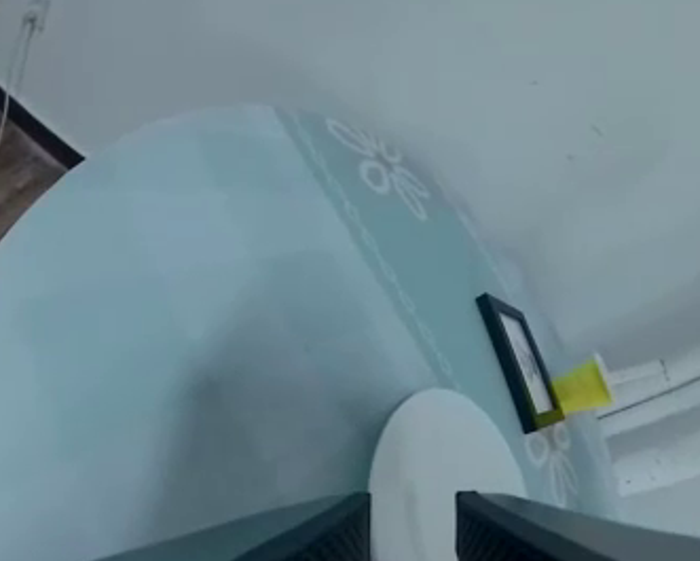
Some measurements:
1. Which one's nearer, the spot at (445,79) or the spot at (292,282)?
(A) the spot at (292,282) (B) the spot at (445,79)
(A)
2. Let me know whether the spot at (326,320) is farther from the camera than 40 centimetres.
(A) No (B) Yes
(A)
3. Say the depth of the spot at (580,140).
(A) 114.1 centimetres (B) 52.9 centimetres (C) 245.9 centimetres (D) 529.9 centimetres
(B)
